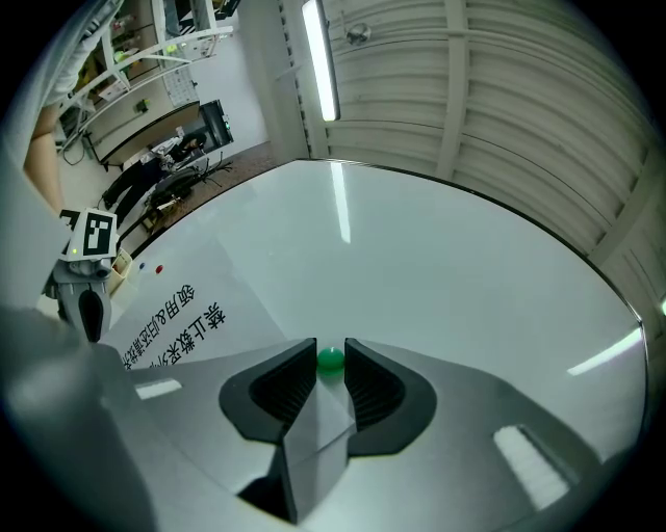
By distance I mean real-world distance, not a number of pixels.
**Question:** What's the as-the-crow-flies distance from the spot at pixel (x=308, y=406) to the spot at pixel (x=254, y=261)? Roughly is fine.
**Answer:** About 0.16 m.

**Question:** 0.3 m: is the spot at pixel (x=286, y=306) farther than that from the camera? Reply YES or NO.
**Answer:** NO

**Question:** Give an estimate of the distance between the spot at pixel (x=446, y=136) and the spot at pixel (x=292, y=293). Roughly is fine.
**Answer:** About 1.46 m apart.

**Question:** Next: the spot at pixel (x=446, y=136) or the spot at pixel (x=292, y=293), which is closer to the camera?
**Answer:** The spot at pixel (x=292, y=293), by the look of it.

